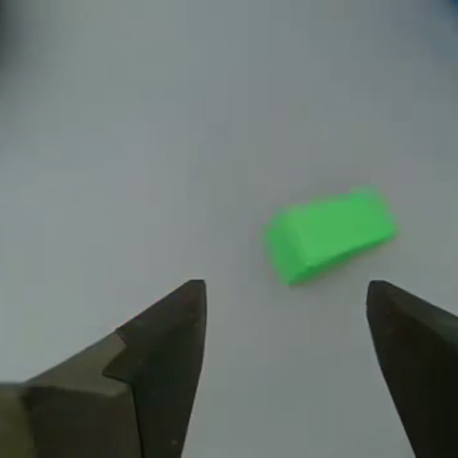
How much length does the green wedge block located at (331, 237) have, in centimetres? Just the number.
6.9
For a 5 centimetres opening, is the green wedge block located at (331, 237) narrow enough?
Yep
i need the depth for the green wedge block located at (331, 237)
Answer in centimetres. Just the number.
20.1
